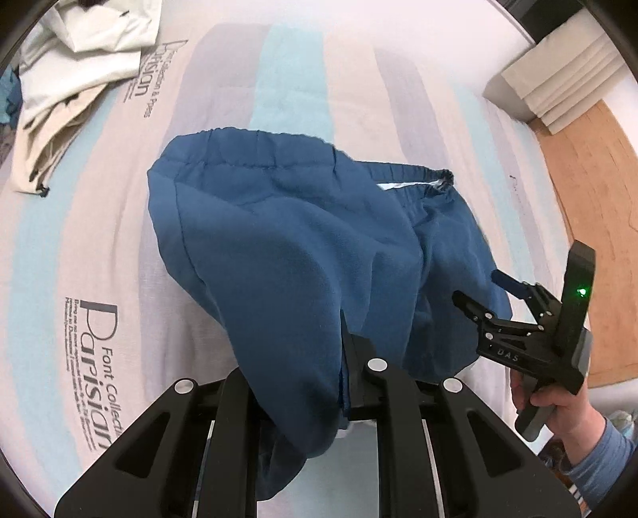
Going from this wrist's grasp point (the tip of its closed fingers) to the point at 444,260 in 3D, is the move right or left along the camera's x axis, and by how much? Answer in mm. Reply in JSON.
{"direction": "right", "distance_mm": 166}

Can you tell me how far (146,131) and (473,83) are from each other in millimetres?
1081

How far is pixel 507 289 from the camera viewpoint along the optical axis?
228 millimetres

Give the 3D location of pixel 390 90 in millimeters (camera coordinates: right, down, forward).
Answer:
(180, -422, 469)

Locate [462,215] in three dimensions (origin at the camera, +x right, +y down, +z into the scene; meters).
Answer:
(0.239, -0.078, 0.346)

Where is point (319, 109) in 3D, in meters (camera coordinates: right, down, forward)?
(0.007, -0.288, 0.395)

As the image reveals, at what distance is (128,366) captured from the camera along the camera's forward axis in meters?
0.203

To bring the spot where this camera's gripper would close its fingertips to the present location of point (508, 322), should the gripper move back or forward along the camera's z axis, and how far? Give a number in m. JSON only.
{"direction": "forward", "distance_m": 0.033}

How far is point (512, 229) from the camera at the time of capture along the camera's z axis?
1.610ft

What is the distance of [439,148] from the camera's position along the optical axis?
472 millimetres

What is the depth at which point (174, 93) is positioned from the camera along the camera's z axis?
0.317 meters

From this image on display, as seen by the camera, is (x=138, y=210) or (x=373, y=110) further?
(x=373, y=110)

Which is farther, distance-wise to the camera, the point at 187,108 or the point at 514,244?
the point at 514,244

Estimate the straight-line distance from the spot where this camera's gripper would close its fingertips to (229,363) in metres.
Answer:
0.166

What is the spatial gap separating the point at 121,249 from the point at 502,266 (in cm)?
69.0

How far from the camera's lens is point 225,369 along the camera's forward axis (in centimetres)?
23.9

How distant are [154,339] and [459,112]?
884mm

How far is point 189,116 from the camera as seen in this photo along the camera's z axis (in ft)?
1.046

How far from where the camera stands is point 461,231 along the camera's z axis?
1.058 ft

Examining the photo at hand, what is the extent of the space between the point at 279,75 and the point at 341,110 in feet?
0.494

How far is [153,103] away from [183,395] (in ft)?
1.606

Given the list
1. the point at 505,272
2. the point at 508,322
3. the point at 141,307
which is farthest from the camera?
the point at 505,272

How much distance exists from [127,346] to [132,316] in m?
0.037

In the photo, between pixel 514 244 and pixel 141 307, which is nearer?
pixel 141 307

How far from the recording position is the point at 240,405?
5.7cm

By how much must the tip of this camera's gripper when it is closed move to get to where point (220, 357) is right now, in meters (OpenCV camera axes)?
(-0.106, 0.070, 0.112)

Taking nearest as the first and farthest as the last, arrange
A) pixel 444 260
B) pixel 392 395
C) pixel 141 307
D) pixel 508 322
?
1. pixel 392 395
2. pixel 508 322
3. pixel 141 307
4. pixel 444 260
